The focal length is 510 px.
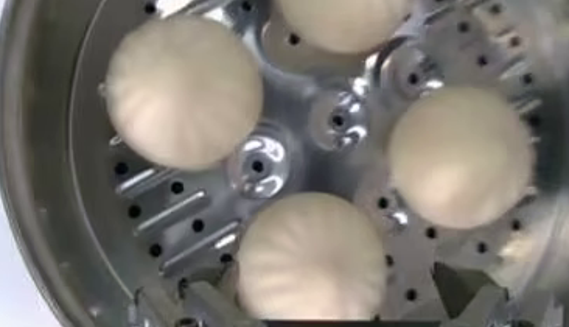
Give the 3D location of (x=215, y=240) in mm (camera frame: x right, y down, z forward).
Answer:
(-36, 40, 272)

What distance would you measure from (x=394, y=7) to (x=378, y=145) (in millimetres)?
75

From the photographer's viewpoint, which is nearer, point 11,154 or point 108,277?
point 11,154

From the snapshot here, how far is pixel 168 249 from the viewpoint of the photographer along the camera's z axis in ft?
0.885

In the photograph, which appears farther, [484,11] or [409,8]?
[484,11]

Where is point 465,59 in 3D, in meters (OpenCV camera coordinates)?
(0.105, -0.060, 0.287)

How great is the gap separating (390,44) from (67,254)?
7.67 inches

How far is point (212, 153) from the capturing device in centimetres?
24.5

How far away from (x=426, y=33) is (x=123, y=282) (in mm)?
212

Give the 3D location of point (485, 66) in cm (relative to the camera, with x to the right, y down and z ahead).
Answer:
(11.7, -5.7, 28.8)

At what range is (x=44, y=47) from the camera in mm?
224

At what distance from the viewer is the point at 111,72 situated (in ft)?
0.800

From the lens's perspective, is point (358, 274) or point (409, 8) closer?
point (358, 274)

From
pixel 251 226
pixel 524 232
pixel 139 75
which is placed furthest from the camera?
pixel 524 232

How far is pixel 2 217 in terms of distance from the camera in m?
0.406

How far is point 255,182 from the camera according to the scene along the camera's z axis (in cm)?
27.5

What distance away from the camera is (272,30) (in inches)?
11.11

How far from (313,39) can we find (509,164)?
0.119 meters

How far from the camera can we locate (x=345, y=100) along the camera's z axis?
28.2cm

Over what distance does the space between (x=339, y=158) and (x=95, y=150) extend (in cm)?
12.7

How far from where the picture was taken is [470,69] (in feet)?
0.943

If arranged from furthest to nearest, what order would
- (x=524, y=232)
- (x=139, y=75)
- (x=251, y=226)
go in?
(x=524, y=232)
(x=251, y=226)
(x=139, y=75)

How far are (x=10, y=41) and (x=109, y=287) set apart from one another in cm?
12.2
